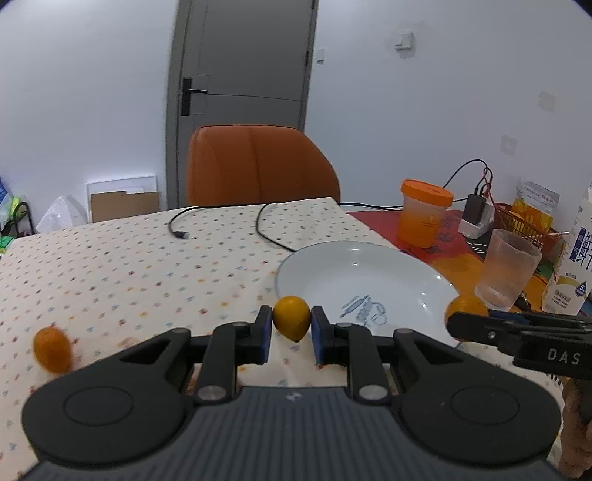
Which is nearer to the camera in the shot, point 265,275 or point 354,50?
point 265,275

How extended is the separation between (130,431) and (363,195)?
4.456 feet

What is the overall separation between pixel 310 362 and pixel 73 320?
0.821 feet

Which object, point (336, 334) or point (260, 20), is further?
point (260, 20)

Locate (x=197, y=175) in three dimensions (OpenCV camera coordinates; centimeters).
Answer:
(-20.1, -15.2, 54.2)

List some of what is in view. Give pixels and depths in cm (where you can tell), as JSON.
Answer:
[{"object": "basket", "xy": [523, 225], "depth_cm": 51.6}, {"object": "black cable", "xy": [257, 225]}, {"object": "milk carton", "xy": [573, 265]}, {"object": "orange chair", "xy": [258, 165], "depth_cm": 71.8}, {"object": "small yellow fruit", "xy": [291, 319], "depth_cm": 13.0}, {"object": "white plate", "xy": [387, 256], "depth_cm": 34.9}]

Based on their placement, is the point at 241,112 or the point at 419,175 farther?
the point at 241,112

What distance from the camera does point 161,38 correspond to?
1.096 m

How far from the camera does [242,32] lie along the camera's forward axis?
126.6 centimetres

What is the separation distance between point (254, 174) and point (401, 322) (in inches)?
22.01

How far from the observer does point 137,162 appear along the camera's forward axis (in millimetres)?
1396

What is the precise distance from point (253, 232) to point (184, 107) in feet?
4.379

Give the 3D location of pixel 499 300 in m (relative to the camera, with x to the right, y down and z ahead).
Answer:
(0.291, 0.076, 0.304)

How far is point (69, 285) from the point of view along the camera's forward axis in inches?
10.24

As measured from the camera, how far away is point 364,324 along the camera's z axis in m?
0.270

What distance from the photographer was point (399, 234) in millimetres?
499

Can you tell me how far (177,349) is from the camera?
0.257ft

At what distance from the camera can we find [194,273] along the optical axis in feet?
1.056
